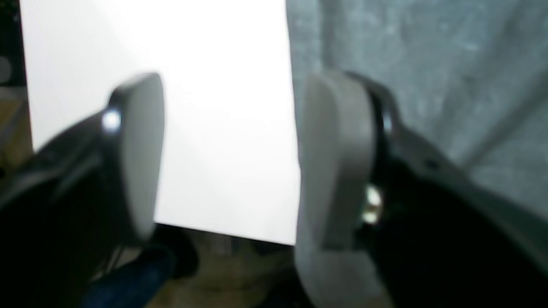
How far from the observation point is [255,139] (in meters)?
0.229

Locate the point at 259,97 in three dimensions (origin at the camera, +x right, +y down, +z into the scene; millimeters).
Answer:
(-8, -30, 224)

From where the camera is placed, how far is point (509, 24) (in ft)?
0.580

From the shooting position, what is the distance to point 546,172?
0.598 ft

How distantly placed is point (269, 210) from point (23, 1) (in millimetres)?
231

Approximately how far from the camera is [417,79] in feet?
0.631

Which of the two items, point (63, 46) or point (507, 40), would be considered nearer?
point (507, 40)

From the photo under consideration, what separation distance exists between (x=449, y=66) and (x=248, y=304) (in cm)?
110.3

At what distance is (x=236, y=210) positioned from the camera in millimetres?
241

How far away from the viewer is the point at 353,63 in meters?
0.201

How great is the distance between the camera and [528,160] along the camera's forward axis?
18.4 cm

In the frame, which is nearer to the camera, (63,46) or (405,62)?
(405,62)

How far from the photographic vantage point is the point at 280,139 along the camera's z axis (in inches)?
8.77

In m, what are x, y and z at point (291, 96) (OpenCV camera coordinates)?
(0.009, -0.030, 0.216)

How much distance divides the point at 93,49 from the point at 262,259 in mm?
954

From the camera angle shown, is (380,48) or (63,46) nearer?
(380,48)

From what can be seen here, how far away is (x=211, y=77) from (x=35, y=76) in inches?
5.90

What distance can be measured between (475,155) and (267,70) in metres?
0.104

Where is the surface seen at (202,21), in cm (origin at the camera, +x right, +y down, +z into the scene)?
(-4.0, -7.5, 22.9)

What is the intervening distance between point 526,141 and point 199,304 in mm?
1209

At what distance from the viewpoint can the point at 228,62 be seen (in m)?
0.228
